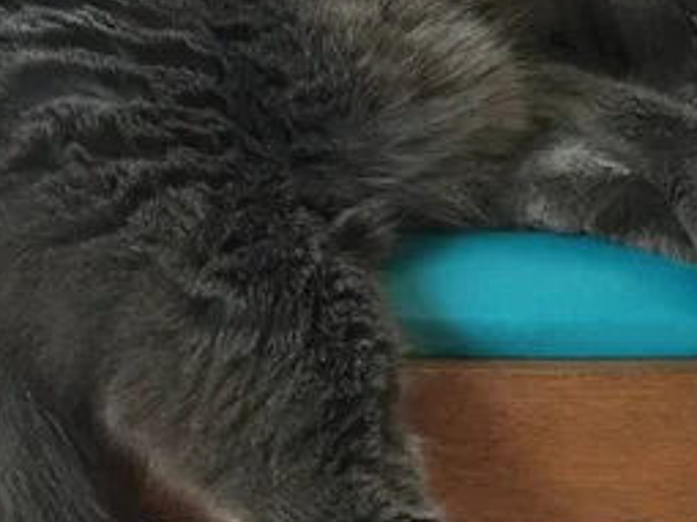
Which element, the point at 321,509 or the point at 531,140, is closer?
the point at 321,509

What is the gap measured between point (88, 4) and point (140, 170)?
10 centimetres

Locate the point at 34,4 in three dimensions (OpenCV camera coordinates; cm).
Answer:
(-16, -13, 68)

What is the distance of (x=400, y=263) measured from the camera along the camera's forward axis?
681 mm

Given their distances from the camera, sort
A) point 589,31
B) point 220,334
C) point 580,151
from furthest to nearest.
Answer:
point 589,31, point 580,151, point 220,334

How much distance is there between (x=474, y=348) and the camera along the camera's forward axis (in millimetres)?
665

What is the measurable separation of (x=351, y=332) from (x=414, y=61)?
0.64ft

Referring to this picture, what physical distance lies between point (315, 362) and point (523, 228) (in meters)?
0.17

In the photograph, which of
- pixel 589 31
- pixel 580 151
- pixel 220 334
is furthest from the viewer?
pixel 589 31

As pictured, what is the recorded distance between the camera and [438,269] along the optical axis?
2.20ft

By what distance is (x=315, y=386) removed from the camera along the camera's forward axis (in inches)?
25.7

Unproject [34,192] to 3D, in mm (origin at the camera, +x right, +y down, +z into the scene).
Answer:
(-153, -33, 638)

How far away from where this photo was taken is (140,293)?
64 centimetres

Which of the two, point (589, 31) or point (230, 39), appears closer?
point (230, 39)

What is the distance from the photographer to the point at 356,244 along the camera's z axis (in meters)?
0.69

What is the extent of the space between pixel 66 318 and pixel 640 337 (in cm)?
29

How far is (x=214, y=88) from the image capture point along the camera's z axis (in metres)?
0.68

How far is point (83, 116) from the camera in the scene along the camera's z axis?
648mm

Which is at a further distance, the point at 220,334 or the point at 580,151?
the point at 580,151

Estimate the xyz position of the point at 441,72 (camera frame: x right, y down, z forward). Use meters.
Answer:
(0.06, -0.11, 0.78)

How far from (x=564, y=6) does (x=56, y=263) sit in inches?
23.6

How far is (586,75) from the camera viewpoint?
0.92 metres

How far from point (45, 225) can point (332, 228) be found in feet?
0.48
